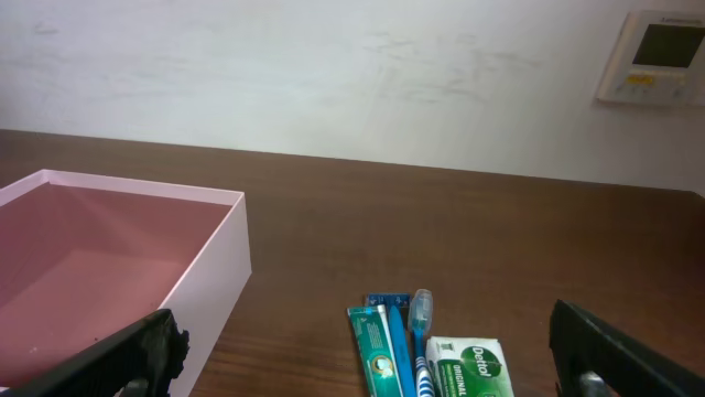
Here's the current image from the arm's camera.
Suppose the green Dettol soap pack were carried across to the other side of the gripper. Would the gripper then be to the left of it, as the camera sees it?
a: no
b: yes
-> a
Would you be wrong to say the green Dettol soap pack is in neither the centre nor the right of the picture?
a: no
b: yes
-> b
